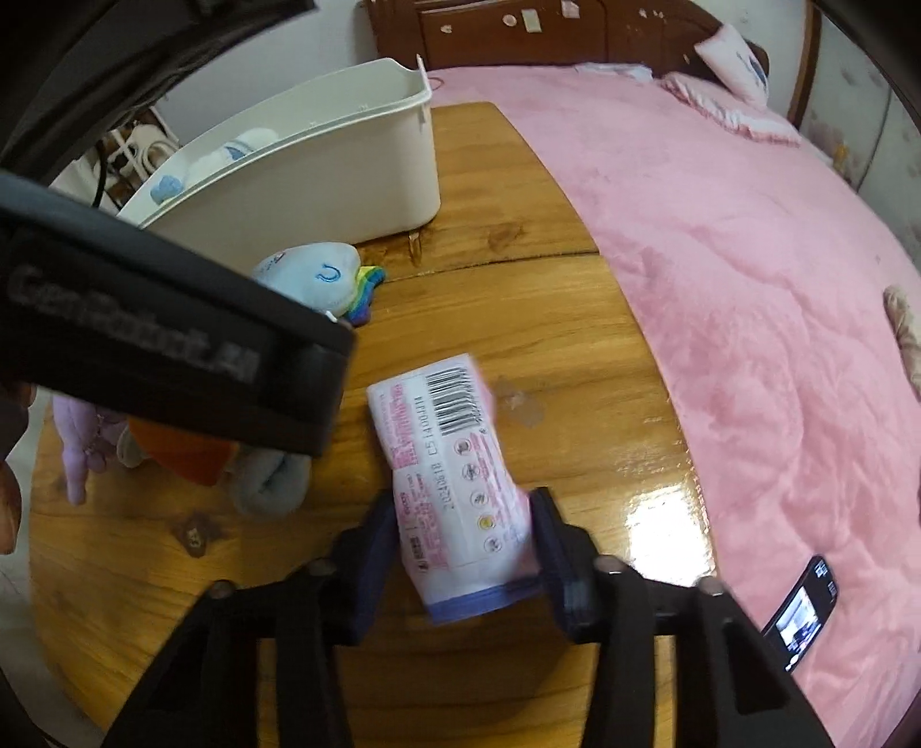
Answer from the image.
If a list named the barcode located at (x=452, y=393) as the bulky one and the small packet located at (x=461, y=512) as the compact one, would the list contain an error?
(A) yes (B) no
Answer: A
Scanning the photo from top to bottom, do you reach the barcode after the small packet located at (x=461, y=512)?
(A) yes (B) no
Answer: B
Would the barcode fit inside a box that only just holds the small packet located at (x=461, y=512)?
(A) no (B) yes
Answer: B
